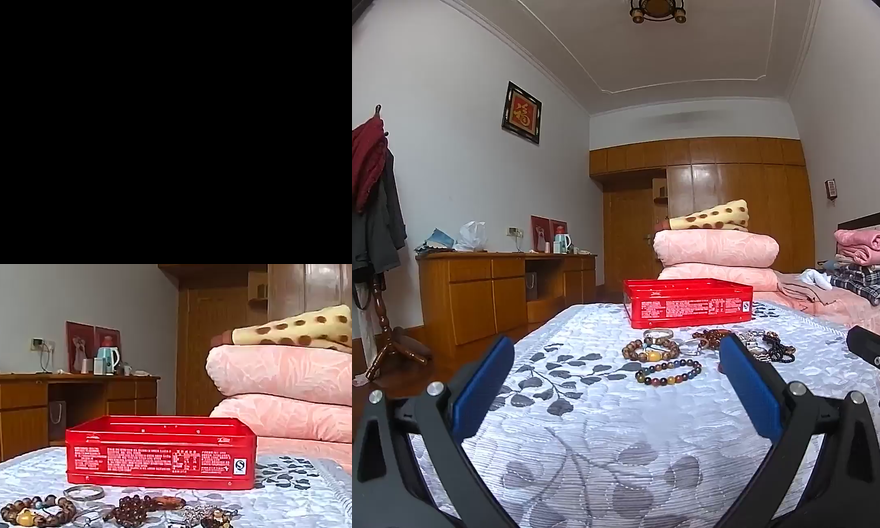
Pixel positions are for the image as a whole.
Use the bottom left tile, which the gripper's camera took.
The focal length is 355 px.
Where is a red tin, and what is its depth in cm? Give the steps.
Pixel: (160, 461)
Endpoints: (65, 448), (255, 455)
Size in pixels = sqrt((255 - 65)**2 + (455 - 448)**2) = 190 px
Physical size ~ 24.1 cm
Distance = focal length * physical size / size in pixels = 355 * 24.1 / 190 = 45.0 cm
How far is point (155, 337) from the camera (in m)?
4.061
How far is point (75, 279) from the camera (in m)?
2.696
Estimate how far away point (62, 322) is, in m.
2.632
